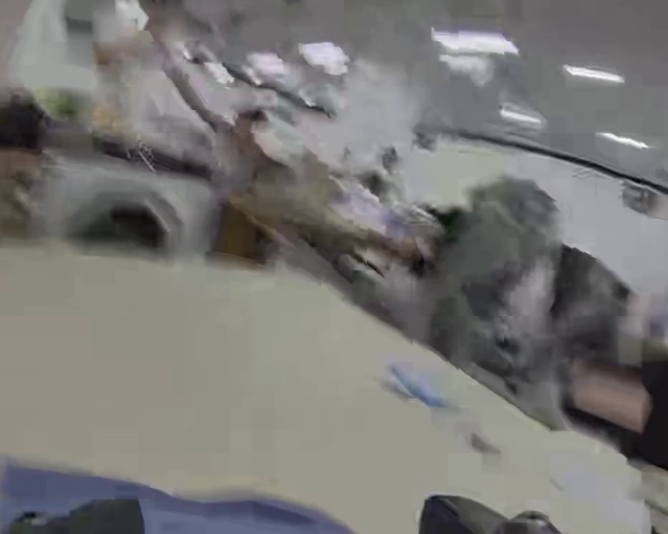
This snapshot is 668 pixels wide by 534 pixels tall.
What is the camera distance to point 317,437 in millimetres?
520

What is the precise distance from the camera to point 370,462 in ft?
1.63

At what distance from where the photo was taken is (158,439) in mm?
403

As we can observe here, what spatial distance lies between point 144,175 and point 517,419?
4.120 ft

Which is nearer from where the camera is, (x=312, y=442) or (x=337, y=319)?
(x=312, y=442)

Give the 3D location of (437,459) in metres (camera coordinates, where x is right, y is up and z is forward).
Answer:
(0.162, -0.281, 0.553)

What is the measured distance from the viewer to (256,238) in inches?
61.09

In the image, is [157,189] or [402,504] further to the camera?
[157,189]

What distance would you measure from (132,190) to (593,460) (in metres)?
1.46

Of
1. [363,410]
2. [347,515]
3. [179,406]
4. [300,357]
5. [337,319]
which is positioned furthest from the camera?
[337,319]

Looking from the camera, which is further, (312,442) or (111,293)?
(111,293)

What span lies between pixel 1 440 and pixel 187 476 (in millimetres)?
205

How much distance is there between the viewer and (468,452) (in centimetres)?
59.4

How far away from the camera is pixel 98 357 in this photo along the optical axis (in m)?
0.53

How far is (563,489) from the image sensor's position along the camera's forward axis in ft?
1.80

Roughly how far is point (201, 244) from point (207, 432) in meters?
1.05

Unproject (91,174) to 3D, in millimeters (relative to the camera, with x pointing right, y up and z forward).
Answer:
(-739, 309, 1098)

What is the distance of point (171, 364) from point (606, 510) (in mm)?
768

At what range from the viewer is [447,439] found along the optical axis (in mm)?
618

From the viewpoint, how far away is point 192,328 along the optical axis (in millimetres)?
756

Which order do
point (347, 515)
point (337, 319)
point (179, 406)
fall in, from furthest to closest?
point (337, 319) → point (179, 406) → point (347, 515)

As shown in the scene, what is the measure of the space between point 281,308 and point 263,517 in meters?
0.79

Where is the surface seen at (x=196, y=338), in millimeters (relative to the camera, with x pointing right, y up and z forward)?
(-254, -131, 715)
